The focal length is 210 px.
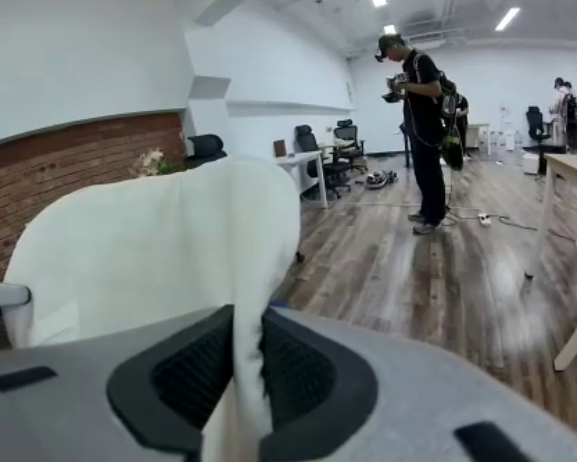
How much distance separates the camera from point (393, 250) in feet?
5.564

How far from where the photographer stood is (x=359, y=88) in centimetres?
477.1

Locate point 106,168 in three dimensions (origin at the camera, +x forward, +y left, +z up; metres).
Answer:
(1.057, 1.252, 0.409)

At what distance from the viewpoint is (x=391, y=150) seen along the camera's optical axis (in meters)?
5.283

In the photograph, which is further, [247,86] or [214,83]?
[247,86]

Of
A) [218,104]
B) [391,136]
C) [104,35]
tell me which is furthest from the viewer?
[391,136]

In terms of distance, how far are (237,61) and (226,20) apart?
54.9 centimetres

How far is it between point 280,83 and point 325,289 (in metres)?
2.633

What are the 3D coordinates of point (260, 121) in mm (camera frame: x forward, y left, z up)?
(2364, 324, 1369)

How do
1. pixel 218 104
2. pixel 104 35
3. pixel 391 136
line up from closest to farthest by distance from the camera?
pixel 104 35
pixel 218 104
pixel 391 136

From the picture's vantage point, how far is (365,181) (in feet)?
11.992

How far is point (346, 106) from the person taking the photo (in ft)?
15.126

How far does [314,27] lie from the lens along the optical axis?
9.946 feet

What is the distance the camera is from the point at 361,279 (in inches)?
57.30

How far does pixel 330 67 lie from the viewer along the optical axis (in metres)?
3.873

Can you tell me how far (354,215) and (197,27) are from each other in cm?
246.0

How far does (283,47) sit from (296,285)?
10.643 feet

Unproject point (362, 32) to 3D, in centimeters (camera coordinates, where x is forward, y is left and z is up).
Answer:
(360.6, -198.7, 452.2)

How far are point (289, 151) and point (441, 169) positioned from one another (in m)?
1.990

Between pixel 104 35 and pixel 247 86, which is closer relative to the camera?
pixel 104 35

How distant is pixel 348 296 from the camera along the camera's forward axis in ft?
4.378

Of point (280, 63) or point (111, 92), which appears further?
point (280, 63)

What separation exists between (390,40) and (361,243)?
69.05 inches
